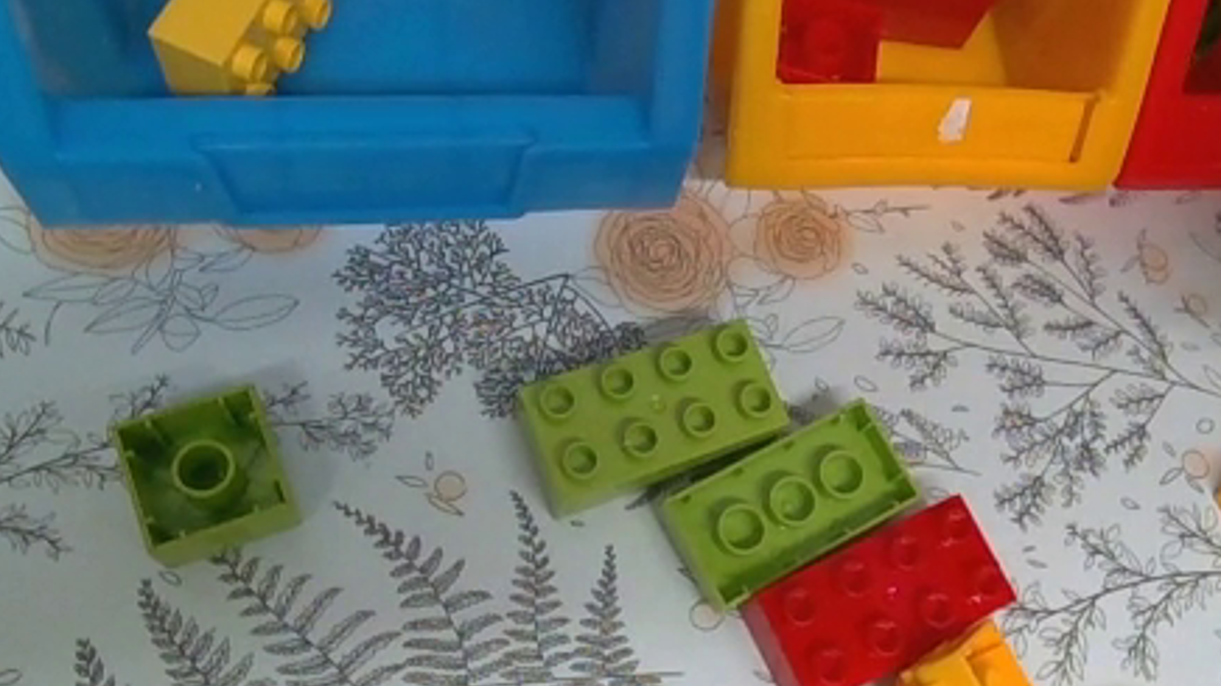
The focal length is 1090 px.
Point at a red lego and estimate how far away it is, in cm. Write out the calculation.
Pixel: (911, 586)
Opposite edges: (767, 663), (988, 548)
Apparent span = sqrt((988 - 767)**2 + (663 - 548)**2) = 249 px
Physical span ~ 6.5 cm
Depth = focal length * physical span / apparent span = 1090 * 6.5 / 249 = 28.5 cm
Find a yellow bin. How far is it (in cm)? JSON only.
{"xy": [1029, 105], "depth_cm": 30.5}
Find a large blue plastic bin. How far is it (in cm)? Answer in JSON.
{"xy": [508, 68], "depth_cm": 31.8}
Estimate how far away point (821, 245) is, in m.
0.326
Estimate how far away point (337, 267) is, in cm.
29.0
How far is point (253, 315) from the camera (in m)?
0.281
